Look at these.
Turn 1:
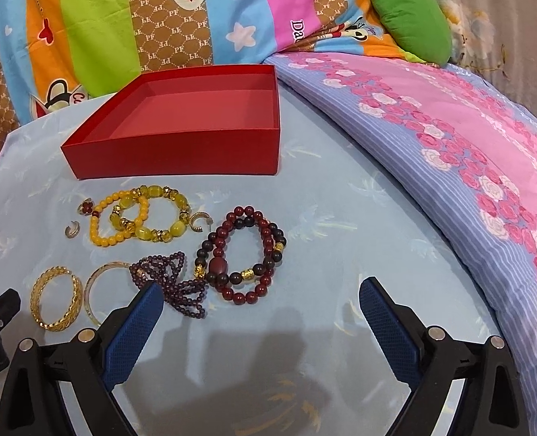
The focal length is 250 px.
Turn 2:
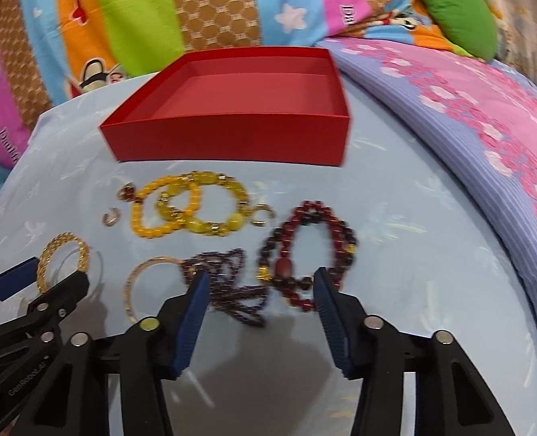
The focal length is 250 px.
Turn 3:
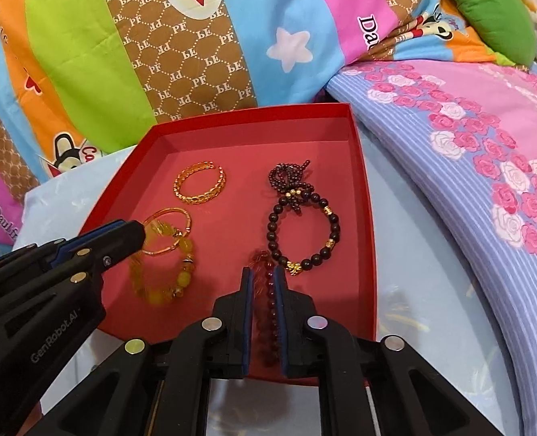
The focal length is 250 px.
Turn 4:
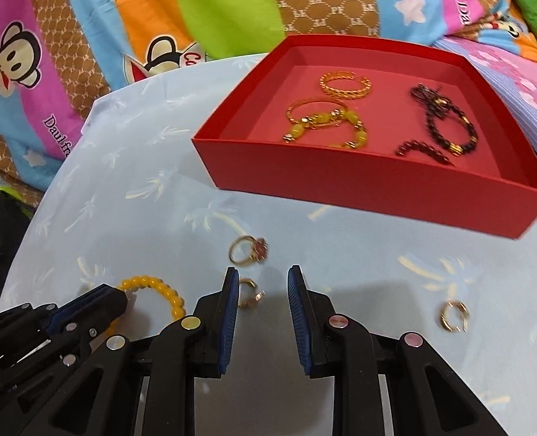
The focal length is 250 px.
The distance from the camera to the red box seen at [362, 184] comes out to 13.5 centimeters.
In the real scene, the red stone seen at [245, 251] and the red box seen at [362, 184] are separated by 8.2 centimeters, point to point.
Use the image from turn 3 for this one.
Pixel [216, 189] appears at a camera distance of 24.7 centimeters.
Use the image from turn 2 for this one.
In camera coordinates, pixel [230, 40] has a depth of 35.9 centimeters.
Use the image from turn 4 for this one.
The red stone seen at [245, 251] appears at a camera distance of 15.6 centimeters.
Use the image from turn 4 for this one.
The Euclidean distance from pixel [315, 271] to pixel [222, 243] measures 6.3 centimeters.
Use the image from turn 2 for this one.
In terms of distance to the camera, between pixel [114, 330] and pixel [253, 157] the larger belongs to pixel [253, 157].
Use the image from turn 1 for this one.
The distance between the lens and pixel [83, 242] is 18.0 centimeters.
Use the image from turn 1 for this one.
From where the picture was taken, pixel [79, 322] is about 13.3 centimeters away.
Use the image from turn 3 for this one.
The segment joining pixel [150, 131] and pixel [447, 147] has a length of 33.0 centimeters.
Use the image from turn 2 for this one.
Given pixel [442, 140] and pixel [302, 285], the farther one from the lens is pixel [442, 140].
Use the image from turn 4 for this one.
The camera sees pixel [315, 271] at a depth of 14.0 centimeters.
